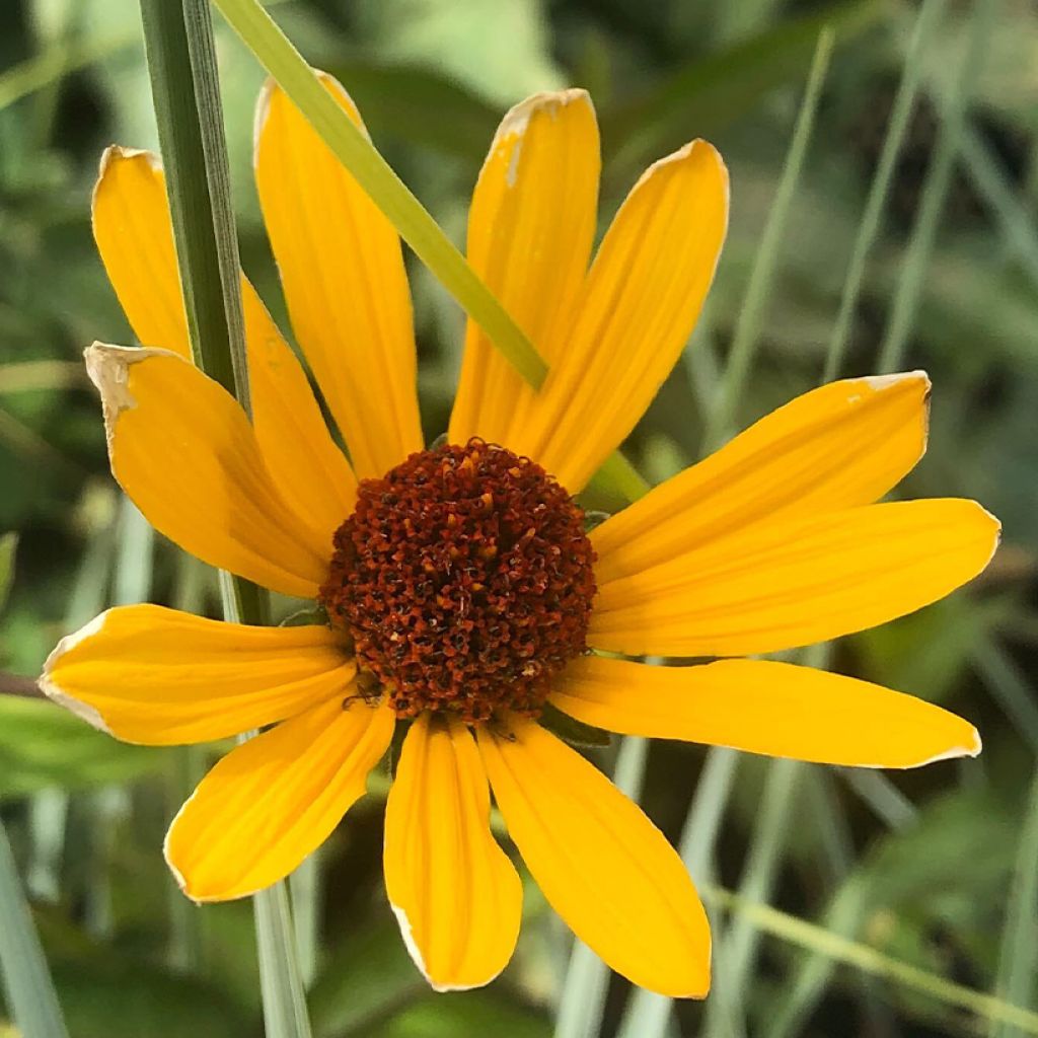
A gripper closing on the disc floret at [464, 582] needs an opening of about 0.02 meters.
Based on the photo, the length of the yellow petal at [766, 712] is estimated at 0.03 meters.
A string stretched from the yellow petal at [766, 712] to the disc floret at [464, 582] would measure 0.02 meters.
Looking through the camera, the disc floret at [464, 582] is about 0.13 meters away.
